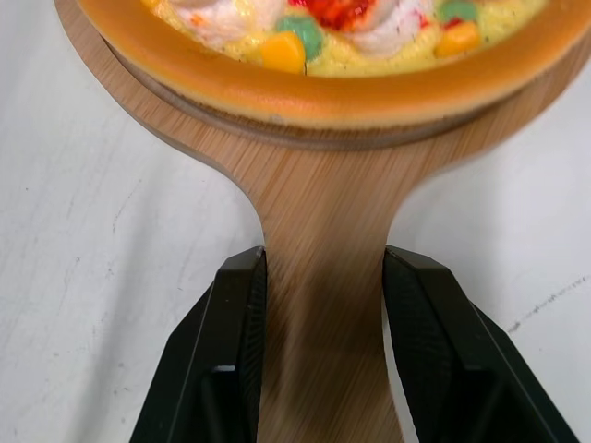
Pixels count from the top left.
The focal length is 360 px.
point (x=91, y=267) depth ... 11.4 cm
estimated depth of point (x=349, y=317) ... 9.0 cm
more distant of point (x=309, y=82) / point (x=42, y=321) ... point (x=42, y=321)
